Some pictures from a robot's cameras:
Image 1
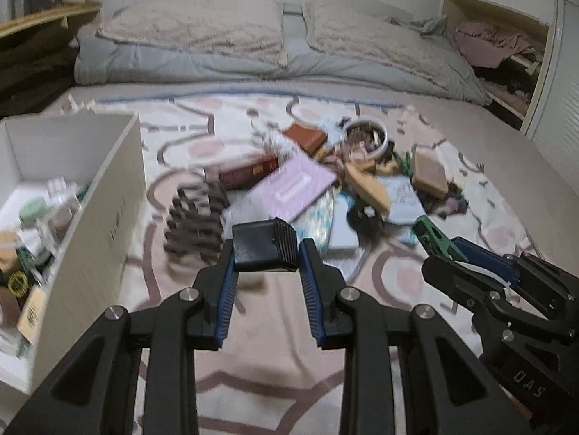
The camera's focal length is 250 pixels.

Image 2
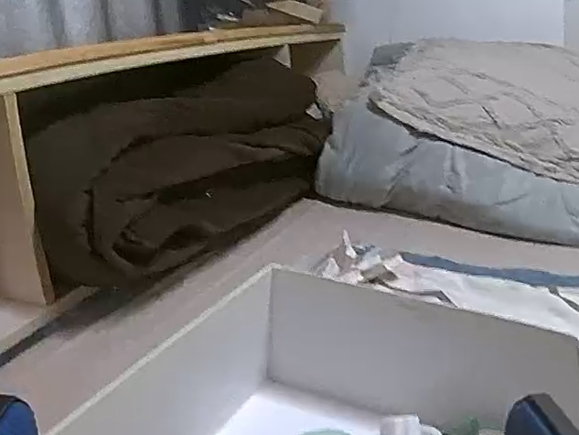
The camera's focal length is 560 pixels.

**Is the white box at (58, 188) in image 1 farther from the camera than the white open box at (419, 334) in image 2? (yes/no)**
no

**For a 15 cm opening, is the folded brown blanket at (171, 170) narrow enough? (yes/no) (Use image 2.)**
no

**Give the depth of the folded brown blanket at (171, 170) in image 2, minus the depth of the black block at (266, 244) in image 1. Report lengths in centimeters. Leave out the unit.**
54.2

